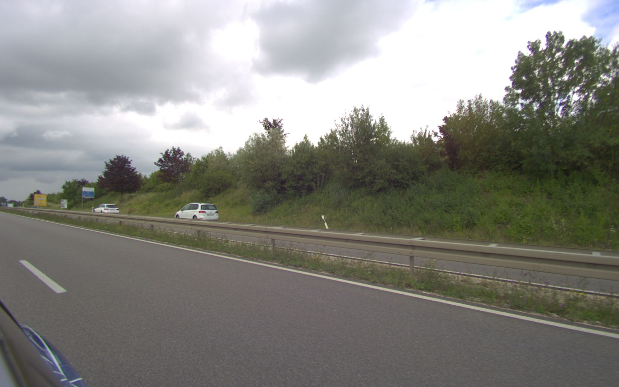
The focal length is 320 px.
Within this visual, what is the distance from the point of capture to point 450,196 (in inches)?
818

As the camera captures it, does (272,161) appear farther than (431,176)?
Yes

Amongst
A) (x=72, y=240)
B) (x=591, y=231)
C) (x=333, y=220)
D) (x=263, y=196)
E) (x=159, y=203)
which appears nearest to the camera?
(x=72, y=240)

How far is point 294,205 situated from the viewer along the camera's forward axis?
2919cm

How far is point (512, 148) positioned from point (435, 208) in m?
5.45

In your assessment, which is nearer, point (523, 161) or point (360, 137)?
point (523, 161)

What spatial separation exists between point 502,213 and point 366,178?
38.5ft

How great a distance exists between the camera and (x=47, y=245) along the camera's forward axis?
434 inches

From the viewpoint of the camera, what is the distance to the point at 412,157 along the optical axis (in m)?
23.8

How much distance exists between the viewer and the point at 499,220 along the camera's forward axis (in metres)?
17.4

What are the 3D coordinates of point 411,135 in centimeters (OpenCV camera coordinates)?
(1224, -635, 3676)

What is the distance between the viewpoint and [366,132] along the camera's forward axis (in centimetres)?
2589

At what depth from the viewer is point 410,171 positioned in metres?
23.3

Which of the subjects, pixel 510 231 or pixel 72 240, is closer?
pixel 72 240

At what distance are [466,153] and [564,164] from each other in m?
5.50

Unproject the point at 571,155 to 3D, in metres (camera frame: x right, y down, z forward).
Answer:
(14.12, -1.88, 17.04)

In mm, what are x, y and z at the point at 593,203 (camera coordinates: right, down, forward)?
(13966, 525, 15583)

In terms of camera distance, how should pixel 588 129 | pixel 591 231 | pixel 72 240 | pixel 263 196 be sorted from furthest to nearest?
pixel 263 196
pixel 588 129
pixel 591 231
pixel 72 240

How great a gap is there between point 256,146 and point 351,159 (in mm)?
10711

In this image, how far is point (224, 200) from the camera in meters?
38.5

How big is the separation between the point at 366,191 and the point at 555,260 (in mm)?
21014

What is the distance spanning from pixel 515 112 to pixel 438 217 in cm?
753

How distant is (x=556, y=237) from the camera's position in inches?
595
